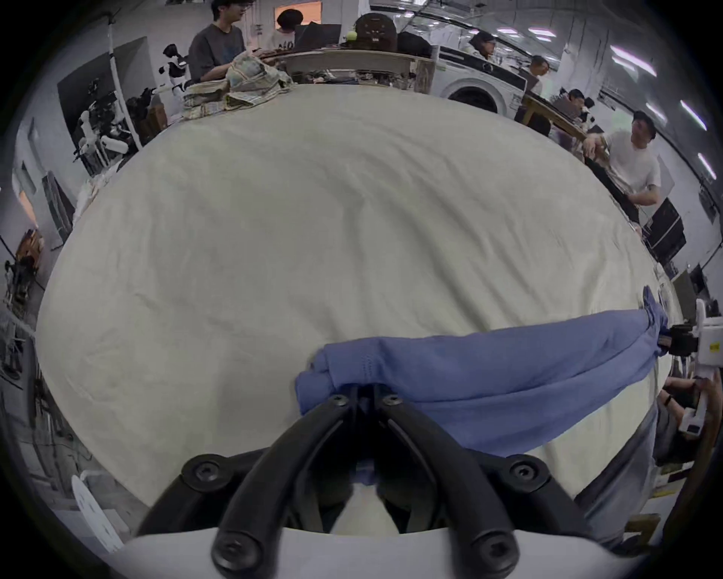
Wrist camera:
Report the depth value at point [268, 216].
16.8 cm.

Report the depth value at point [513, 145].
35.0 cm.

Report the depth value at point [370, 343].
11.9 cm.

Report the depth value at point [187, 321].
12.4 cm.

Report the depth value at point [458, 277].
15.4 cm.

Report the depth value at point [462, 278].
15.4 cm.

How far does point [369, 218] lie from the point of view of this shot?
17.3 cm.

